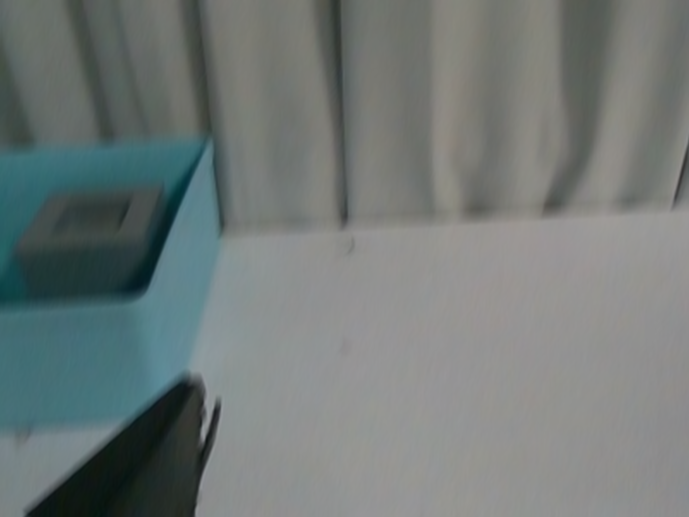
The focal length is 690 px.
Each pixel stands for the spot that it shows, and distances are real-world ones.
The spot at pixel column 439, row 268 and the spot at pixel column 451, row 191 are nine centimetres apart.
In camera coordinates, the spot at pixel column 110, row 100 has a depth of fifty-nine centimetres.
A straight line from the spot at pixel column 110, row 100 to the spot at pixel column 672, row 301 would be fifty centimetres long.
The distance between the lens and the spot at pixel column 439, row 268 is sixty centimetres.
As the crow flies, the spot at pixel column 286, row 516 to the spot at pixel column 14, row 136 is forty-three centimetres.
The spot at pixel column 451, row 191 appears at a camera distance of sixty-five centimetres.
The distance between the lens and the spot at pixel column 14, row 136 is sixty-two centimetres.
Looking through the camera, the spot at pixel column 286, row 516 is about forty centimetres away.
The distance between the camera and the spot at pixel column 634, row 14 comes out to fifty-three centimetres.
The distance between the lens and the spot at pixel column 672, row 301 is fifty-four centimetres.
